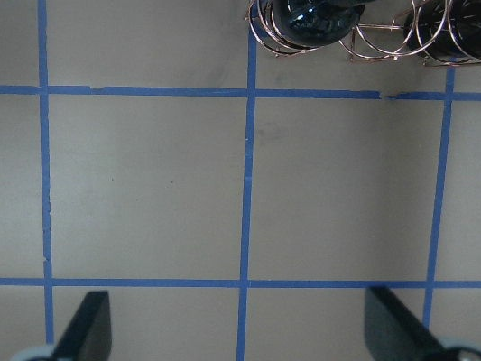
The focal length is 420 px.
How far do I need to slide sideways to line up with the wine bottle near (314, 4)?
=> Looks like 0.068 m right.
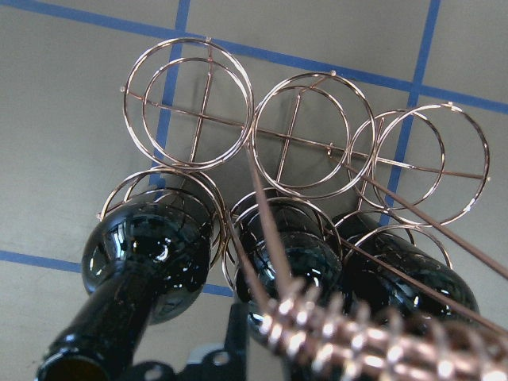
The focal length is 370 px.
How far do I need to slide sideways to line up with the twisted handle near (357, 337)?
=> Looks like 0.025 m right.
